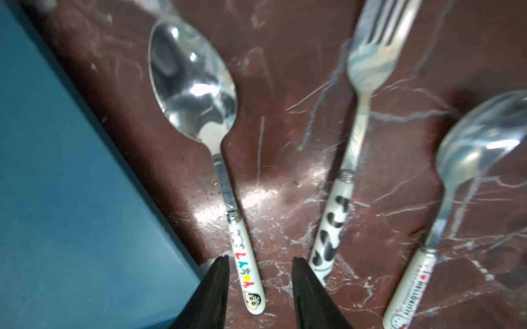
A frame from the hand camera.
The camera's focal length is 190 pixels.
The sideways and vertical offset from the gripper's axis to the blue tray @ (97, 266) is 118 mm to the left and 36 mm down.
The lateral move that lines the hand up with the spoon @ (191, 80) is 32 mm to the left.
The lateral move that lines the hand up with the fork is 56 mm to the right.
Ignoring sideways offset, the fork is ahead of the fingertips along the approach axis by 39 mm.
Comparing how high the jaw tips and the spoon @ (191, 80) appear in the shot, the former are lower.
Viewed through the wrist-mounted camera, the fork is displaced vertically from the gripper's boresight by 103 mm up.
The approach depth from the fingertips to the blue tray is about 25 mm.
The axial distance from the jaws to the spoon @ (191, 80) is 28 mm.
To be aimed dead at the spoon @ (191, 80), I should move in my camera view up.
